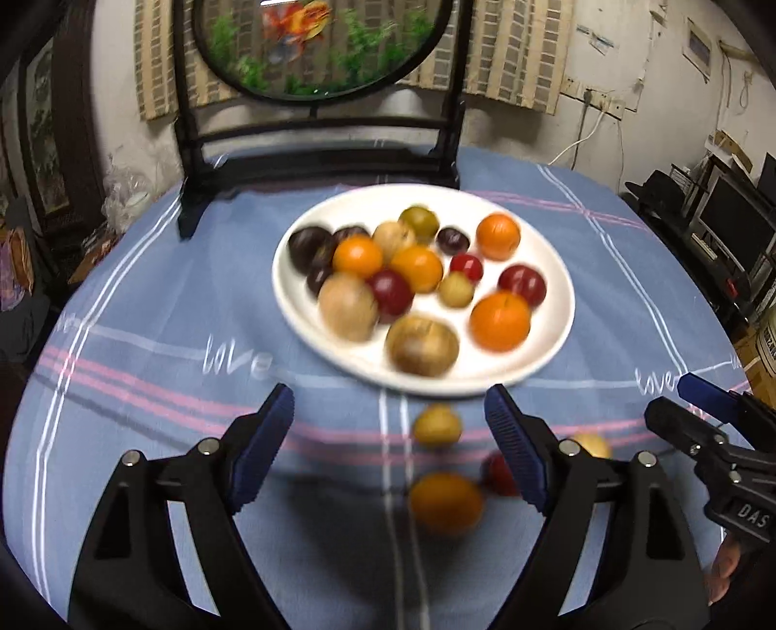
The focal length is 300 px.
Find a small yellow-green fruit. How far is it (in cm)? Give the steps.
Position in the image: (436, 425)
Edge pixels: (413, 437), (460, 417)
Apparent size = √((460 - 413)² + (437 - 417)²) = 51 px
Actual size ≈ 2.9 cm
Depth = focal length · actual size / apparent size = 300 · 2.9 / 51 = 17.1 cm
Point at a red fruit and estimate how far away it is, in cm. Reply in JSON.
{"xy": [499, 473], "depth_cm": 13.6}
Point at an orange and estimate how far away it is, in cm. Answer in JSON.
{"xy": [445, 501], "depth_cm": 12.0}
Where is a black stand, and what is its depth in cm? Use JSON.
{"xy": [193, 160], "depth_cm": 29.3}
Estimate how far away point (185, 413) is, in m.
0.158
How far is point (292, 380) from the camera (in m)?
0.189
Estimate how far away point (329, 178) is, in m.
0.355
